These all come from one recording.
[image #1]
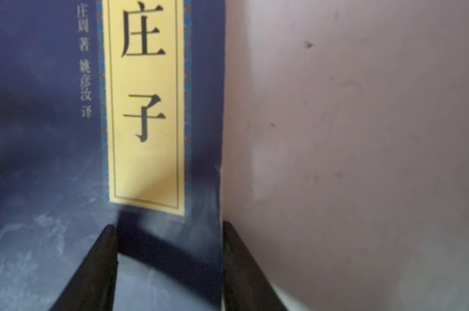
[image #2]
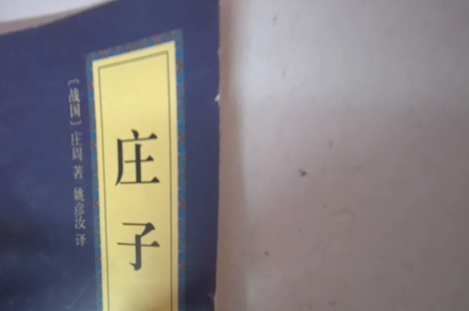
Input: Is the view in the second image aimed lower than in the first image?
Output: no
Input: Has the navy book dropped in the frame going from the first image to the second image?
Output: yes
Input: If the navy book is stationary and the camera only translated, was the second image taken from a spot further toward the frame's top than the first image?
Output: yes
